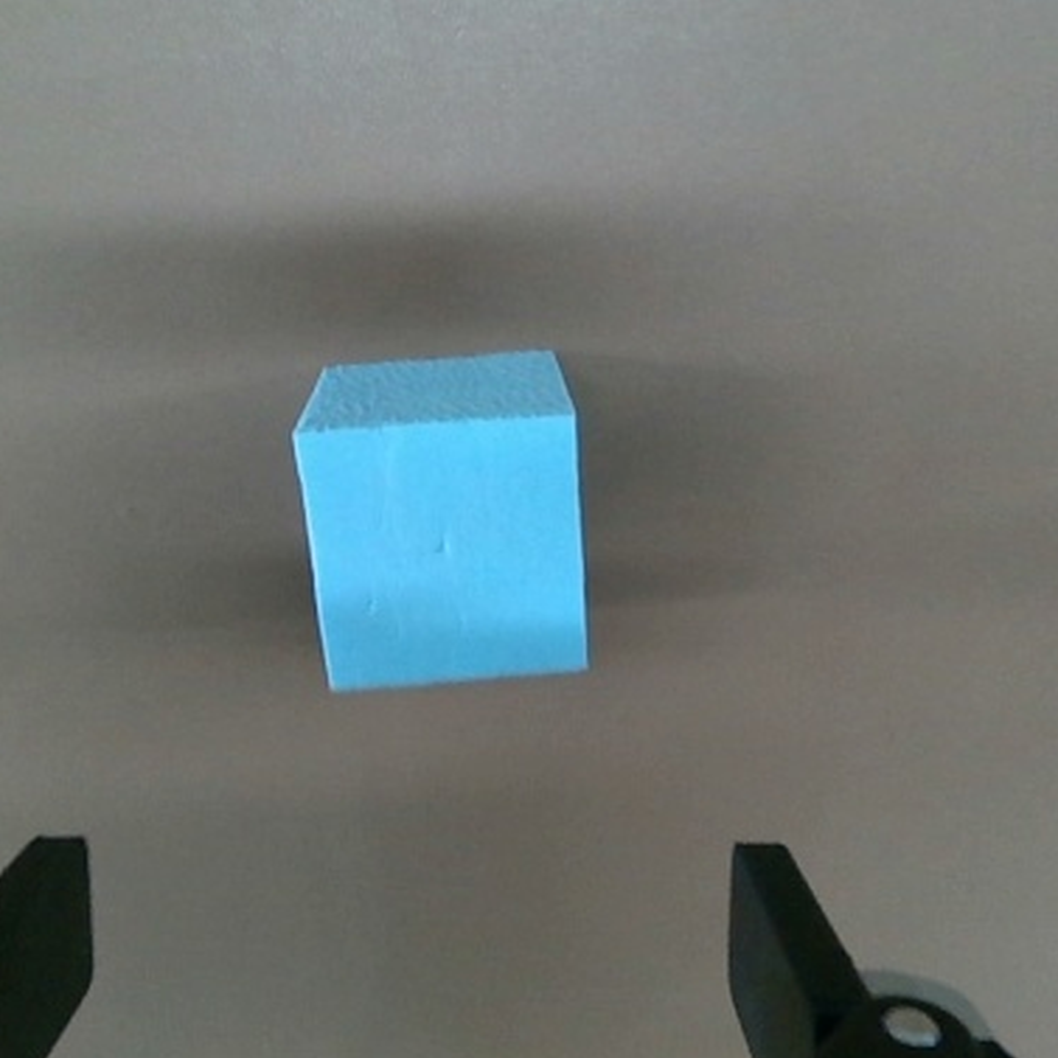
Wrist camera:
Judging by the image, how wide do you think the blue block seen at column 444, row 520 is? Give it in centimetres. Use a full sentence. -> The width of the blue block seen at column 444, row 520 is 6.0cm.
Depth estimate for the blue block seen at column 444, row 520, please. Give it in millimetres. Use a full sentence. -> Seen from the camera, the blue block seen at column 444, row 520 lies at a depth of 238mm.
